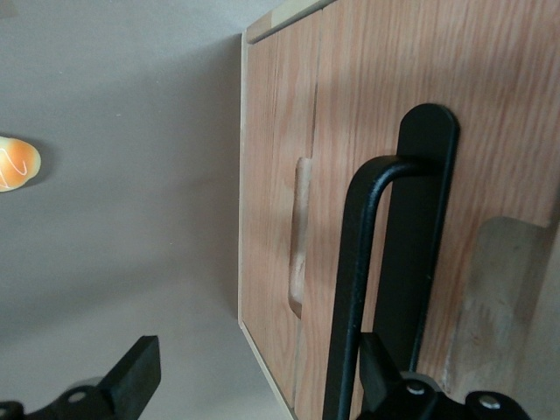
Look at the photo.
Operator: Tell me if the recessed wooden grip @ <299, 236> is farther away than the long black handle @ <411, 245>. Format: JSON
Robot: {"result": true}
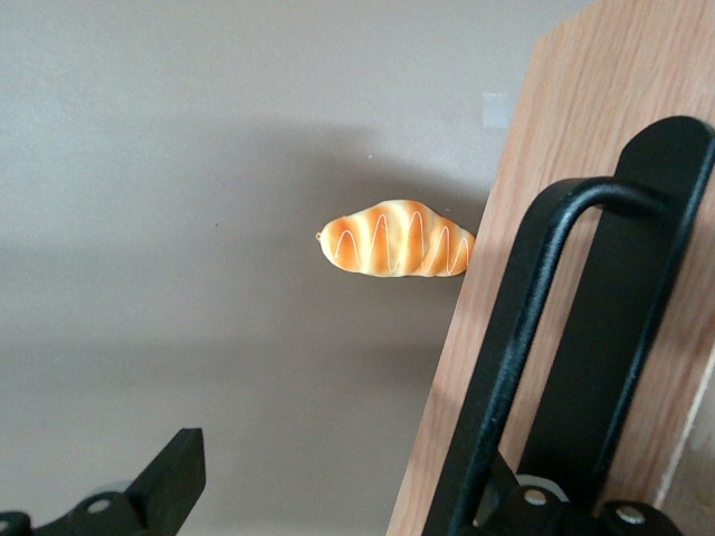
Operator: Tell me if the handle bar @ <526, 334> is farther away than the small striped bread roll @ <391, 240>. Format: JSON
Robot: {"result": false}
